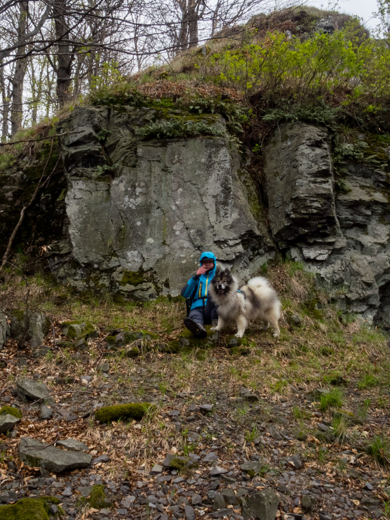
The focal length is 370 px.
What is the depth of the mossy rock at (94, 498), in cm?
289.1
